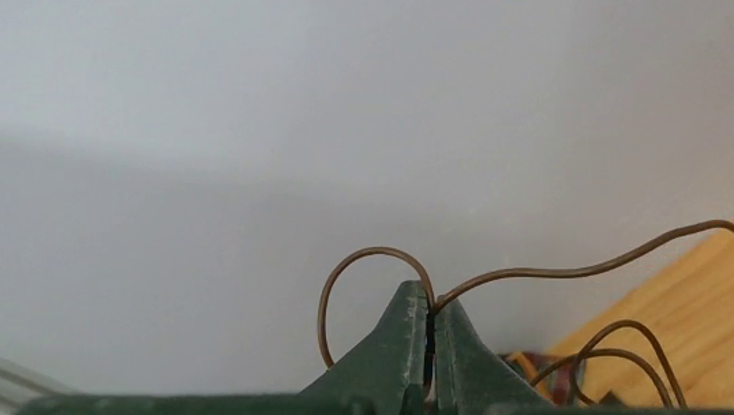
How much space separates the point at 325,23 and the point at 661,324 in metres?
0.462

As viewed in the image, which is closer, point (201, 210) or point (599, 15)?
point (599, 15)

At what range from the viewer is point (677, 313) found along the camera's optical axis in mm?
597

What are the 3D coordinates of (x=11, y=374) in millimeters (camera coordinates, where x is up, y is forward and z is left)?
(-160, 592, 336)

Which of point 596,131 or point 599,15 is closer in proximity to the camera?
point 599,15

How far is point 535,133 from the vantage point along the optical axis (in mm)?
534

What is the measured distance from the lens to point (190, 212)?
536 mm

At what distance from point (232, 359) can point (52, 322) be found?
0.170 m

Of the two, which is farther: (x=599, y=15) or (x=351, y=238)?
(x=351, y=238)

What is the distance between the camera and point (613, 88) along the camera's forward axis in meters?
0.518

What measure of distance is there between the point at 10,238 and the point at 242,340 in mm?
225

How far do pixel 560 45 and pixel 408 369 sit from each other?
0.461 m

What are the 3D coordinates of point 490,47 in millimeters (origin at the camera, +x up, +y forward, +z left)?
(133, 486, -103)

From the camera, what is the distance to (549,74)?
1.652 feet

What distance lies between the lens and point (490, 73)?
1.636 ft

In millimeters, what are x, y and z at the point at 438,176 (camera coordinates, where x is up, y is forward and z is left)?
(28, 547, -68)

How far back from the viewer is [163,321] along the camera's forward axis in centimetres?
59.7

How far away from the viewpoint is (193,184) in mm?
522

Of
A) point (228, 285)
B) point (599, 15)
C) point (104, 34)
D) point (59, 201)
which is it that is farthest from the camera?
point (228, 285)

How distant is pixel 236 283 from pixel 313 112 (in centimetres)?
19.1

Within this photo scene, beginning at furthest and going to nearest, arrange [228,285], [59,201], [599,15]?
[228,285] → [59,201] → [599,15]

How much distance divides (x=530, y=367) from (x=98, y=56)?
1.636 feet

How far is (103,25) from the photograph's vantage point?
0.447 m
